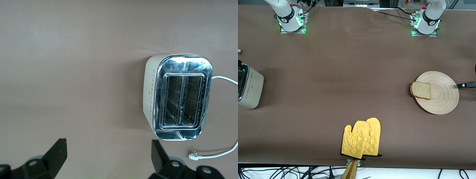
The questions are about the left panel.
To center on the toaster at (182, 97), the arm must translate right.
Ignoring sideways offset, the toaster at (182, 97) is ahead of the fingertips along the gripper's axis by 231 mm.
